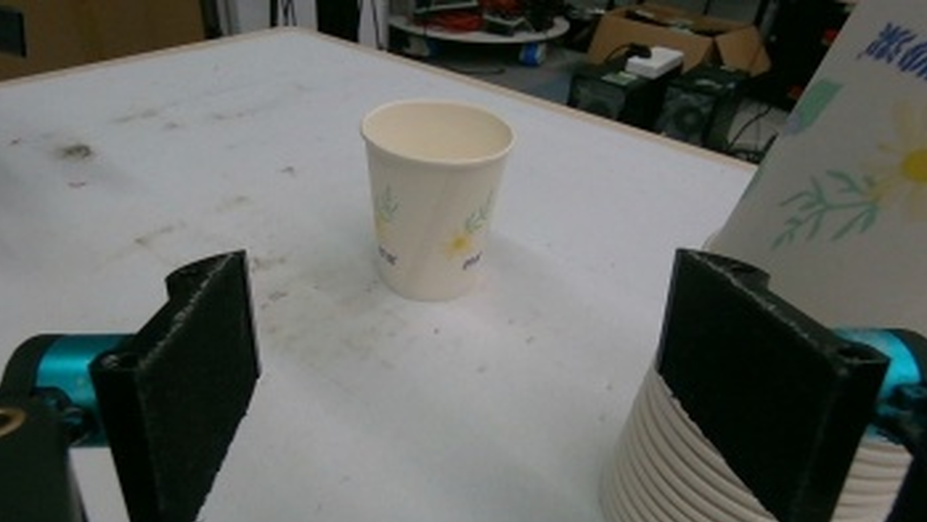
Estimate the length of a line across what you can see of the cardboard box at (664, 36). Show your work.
Actual size: about 69.0 cm
Opposite edges: (596, 31), (762, 45)
Apparent size = sqrt((762 - 596)^2 + (45 - 31)^2) = 167 px
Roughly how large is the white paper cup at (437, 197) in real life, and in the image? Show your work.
Actual size: about 9.9 cm
Opposite edges: (437, 102), (437, 298)
Apparent size = 298 - 102 = 196 px
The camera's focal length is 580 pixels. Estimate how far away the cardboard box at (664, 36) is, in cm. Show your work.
Distance from the camera = focal length * actual size / apparent size = 580 * 69.0 / 167 = 239.6 cm
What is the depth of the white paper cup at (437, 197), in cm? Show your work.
Distance from the camera = focal length * actual size / apparent size = 580 * 9.9 / 196 = 29.3 cm
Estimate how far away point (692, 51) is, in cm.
225.1
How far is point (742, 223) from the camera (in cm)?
13.6
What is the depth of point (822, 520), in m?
0.073
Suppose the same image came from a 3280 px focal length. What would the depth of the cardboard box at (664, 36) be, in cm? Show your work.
Distance from the camera = focal length * actual size / apparent size = 3280 * 69.0 / 167 = 1355.2 cm
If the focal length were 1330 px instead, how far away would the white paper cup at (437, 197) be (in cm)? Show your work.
Distance from the camera = focal length * actual size / apparent size = 1330 * 9.9 / 196 = 67.2 cm
